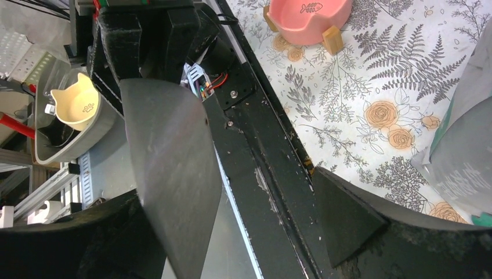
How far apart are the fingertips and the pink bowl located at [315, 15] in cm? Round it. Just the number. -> 29
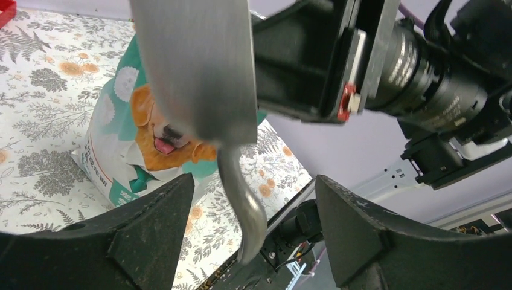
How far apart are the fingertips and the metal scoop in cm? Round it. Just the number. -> 9
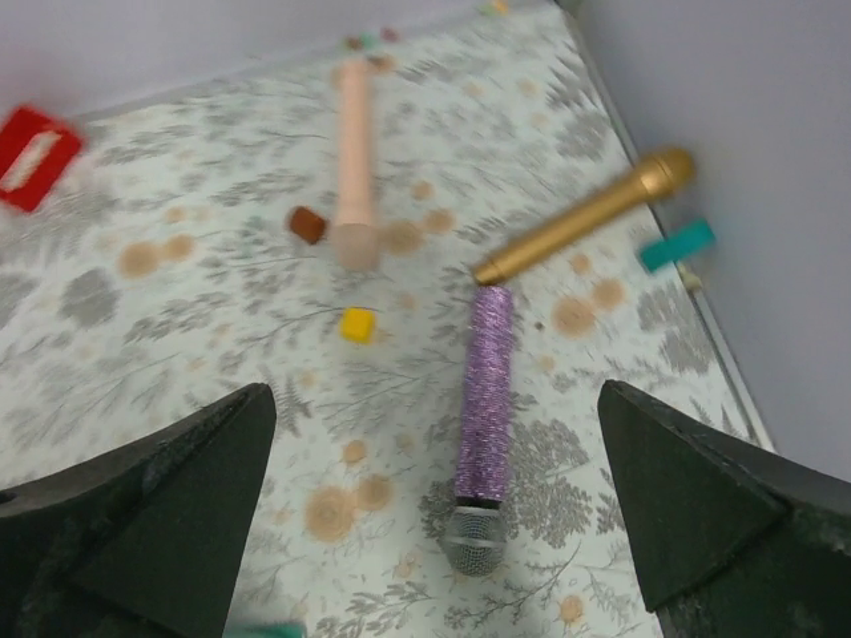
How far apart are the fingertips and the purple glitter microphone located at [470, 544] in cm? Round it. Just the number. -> 32
